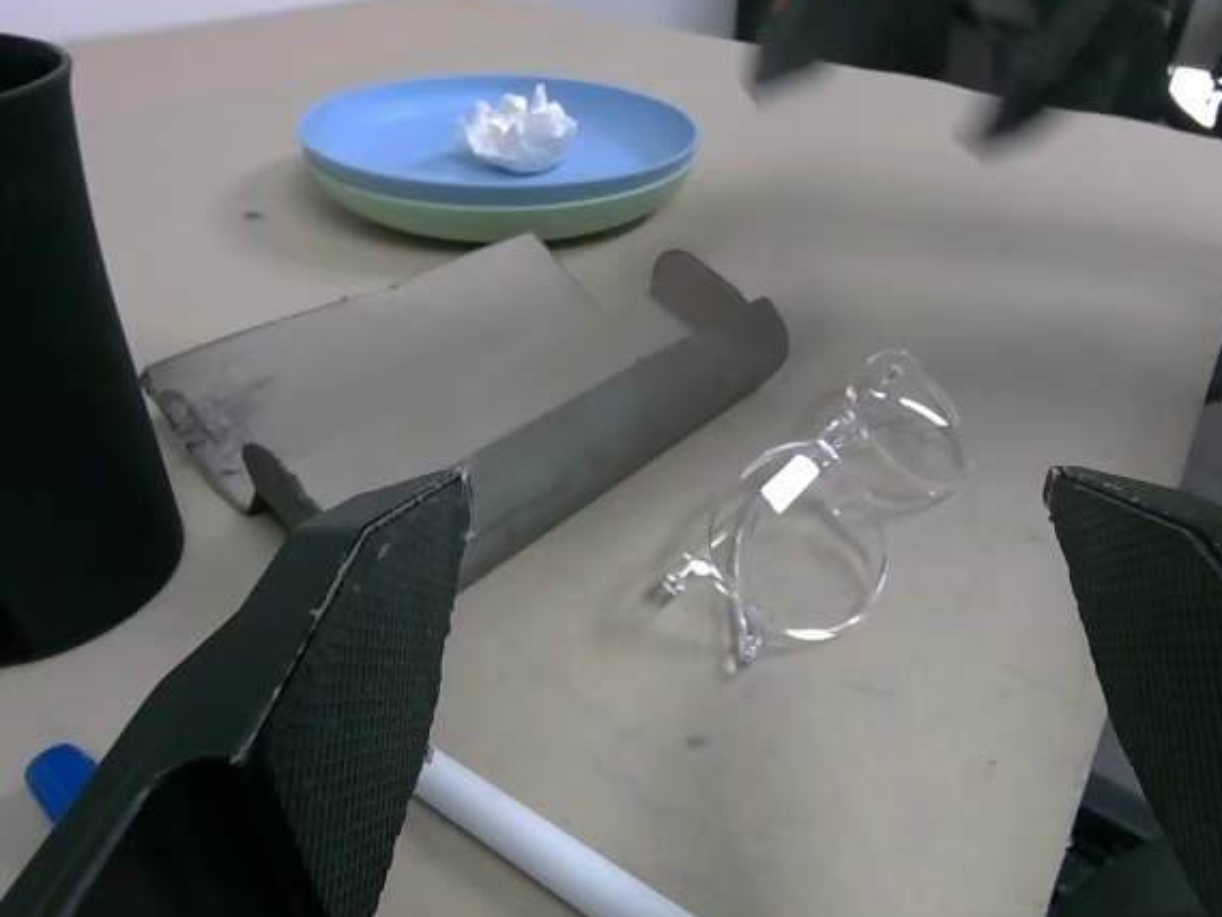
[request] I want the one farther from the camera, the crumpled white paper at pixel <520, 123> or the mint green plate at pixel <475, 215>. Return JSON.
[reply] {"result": "crumpled white paper"}
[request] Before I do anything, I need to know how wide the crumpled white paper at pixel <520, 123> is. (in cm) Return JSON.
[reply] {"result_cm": 5}
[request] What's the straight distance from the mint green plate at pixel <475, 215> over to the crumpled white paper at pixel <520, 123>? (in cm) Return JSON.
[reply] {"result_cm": 9}
